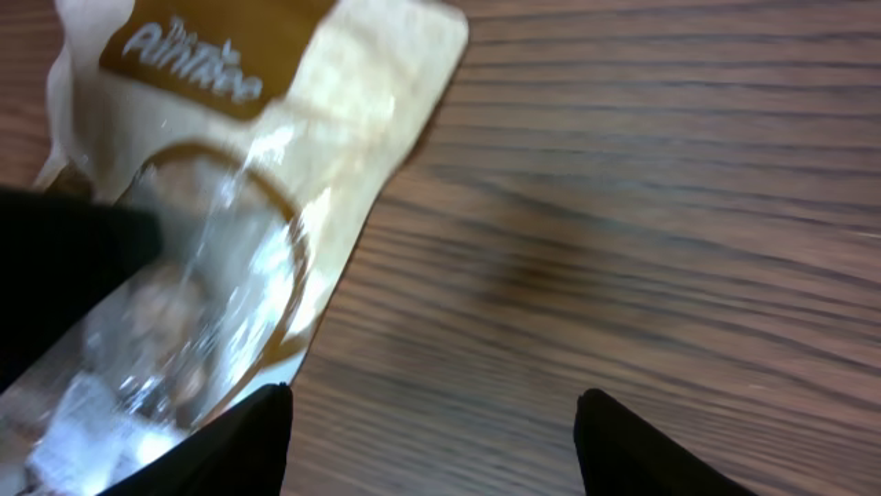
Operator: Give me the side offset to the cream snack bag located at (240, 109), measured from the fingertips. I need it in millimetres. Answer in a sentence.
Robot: The TCP must translate sideways to align with the cream snack bag located at (240, 109), by 69 mm to the left.
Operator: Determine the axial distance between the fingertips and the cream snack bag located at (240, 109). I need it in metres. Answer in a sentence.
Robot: In the gripper's forward direction, the gap from the tips to the cream snack bag located at (240, 109) measures 0.089 m.
